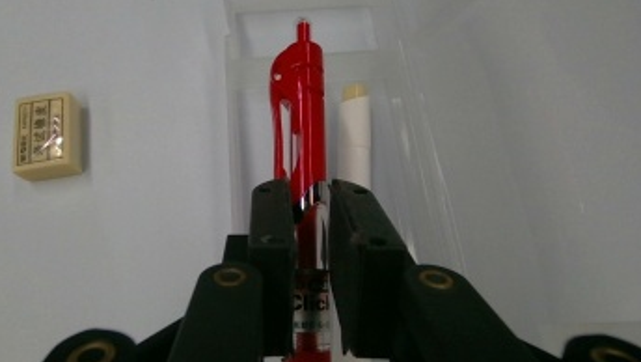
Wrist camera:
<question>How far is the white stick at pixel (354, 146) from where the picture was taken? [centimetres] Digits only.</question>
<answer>15.8</answer>
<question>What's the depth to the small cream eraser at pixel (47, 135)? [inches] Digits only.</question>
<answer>6.2</answer>
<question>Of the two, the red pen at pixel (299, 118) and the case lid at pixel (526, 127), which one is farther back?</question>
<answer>case lid</answer>
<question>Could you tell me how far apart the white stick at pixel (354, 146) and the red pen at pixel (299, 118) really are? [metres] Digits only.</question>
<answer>0.069</answer>
